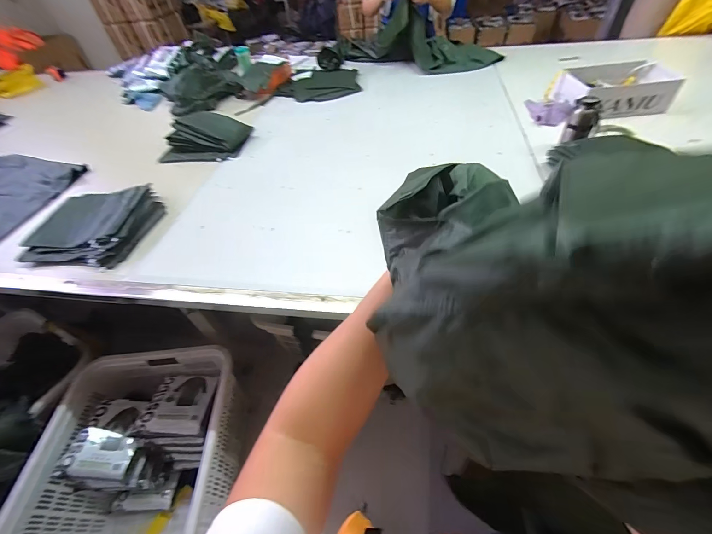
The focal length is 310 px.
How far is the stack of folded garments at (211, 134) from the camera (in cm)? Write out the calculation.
Edge pixels: (165, 138), (250, 135)
True size ≈ 37.5 cm
Size in pixels = sqrt((250 - 165)^2 + (138 - 135)^2) = 85 px
Depth = focal length * true size / size in pixels = 310 * 37.5 / 85 = 136.8 cm
